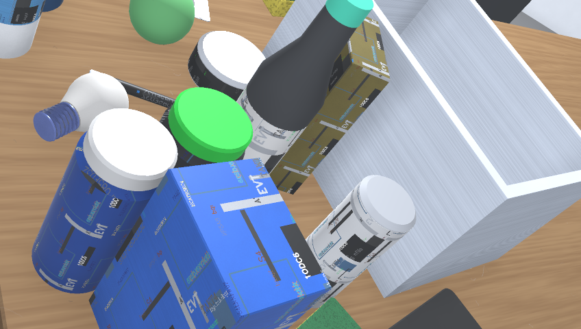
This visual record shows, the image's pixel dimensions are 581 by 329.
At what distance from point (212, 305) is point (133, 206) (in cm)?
8.6

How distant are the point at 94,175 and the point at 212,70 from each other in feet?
0.953

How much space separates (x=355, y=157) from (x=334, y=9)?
0.676ft

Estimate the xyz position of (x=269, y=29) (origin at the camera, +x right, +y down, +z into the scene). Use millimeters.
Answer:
(-26, -170, 807)

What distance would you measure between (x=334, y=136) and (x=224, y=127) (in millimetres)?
160

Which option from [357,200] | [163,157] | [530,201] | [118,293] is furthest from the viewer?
[530,201]

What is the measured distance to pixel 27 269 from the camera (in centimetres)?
45.9

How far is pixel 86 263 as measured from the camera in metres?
0.430

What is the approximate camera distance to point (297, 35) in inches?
26.63

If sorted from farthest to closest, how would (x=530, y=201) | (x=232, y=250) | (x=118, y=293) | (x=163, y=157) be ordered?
(x=530, y=201) → (x=118, y=293) → (x=163, y=157) → (x=232, y=250)

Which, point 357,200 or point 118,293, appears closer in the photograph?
point 118,293

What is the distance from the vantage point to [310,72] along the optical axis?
0.483 meters

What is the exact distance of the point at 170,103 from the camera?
624mm

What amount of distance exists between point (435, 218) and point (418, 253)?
0.129 ft

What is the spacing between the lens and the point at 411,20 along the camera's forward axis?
0.795 meters

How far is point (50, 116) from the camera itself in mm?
505

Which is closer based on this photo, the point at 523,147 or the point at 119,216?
the point at 119,216

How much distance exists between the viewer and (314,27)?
1.539 feet

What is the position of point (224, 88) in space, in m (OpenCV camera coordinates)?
(-0.067, -0.077, 0.655)

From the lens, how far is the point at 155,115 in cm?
61.6

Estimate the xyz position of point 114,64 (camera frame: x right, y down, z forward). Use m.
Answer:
(-0.172, -0.098, 0.631)

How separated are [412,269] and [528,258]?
0.263 meters

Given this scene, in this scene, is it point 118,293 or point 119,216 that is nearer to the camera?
point 119,216
